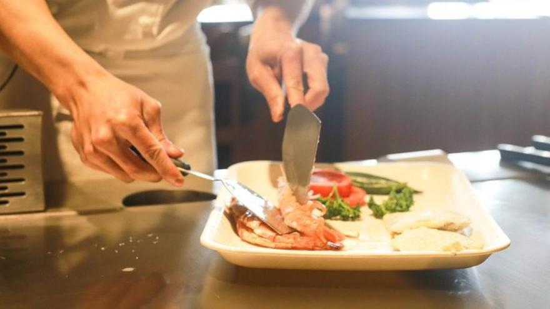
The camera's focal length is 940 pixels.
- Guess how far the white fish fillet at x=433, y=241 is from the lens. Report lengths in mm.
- From the lens, the white fish fillet at x=433, y=241 is about 1049 millimeters away.
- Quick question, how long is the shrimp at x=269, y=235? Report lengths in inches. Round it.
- The longest visible dimension of the shrimp at x=269, y=235 is 5 inches.
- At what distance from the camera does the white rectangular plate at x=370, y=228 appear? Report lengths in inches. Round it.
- Looking through the camera, the white rectangular plate at x=370, y=228 is about 47 inches away.
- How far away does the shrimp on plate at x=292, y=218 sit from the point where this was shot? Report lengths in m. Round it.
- The shrimp on plate at x=292, y=218 is at a depth of 1.11 meters.
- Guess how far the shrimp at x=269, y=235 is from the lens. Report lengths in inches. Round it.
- In camera coordinates, the shrimp at x=269, y=235 has a depth of 43 inches.
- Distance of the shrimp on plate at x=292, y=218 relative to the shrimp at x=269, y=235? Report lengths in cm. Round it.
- The distance separating the shrimp at x=269, y=235 and the shrimp on plate at x=292, y=218 is roughly 4 centimeters.
